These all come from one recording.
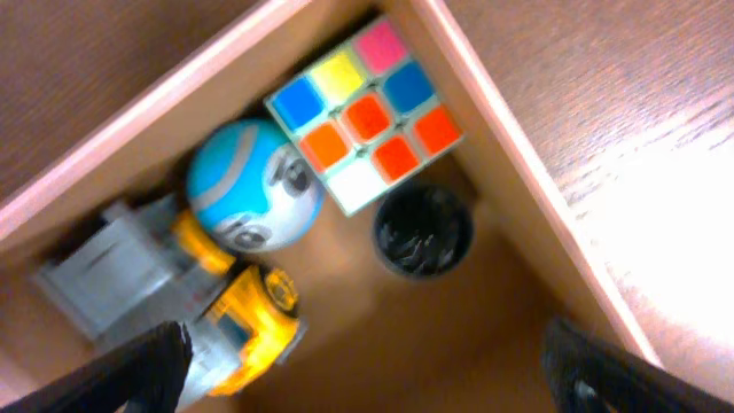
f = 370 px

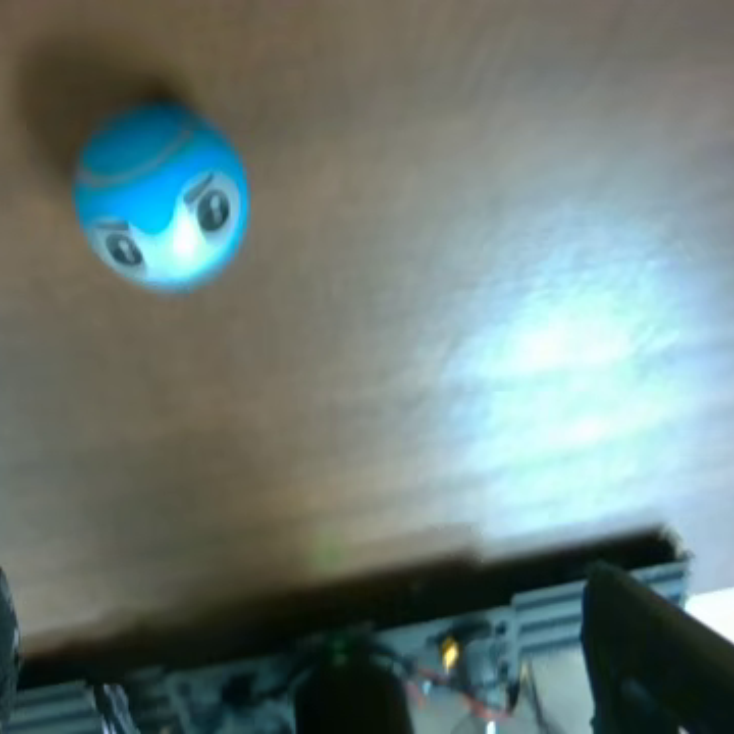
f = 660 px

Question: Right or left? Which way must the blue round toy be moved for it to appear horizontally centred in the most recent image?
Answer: right

